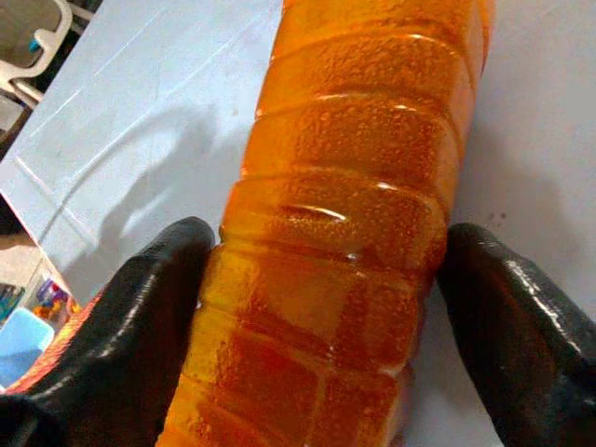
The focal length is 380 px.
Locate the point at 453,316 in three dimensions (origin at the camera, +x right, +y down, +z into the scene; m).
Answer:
(0.035, 0.022, 0.084)

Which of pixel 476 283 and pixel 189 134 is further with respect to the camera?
pixel 189 134

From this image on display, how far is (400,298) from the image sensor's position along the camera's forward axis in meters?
0.069

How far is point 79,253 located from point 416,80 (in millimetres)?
210

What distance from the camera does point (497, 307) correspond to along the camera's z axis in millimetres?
70

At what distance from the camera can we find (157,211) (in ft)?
0.609

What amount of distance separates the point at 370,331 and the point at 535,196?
0.206 ft

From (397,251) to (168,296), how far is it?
4.5 cm

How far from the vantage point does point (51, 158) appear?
29.2 cm

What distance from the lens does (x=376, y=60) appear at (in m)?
0.074

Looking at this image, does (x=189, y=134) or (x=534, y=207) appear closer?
(x=534, y=207)

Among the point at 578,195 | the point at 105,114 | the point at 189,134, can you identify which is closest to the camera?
the point at 578,195

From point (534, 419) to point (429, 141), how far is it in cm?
5.2

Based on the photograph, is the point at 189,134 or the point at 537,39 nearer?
the point at 537,39

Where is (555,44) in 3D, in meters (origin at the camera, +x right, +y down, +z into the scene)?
(0.075, -0.051, 0.107)

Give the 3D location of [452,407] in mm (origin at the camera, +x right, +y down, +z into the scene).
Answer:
(34, 41, 81)

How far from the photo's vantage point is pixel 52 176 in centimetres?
27.7

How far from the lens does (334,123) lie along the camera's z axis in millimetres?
74

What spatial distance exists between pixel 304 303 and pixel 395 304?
16 millimetres

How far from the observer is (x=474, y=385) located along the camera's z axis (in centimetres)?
7.6

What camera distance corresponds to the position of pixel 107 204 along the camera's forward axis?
21.6 centimetres

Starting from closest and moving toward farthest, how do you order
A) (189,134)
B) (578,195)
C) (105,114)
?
(578,195) < (189,134) < (105,114)

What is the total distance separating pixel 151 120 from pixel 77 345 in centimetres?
19.0
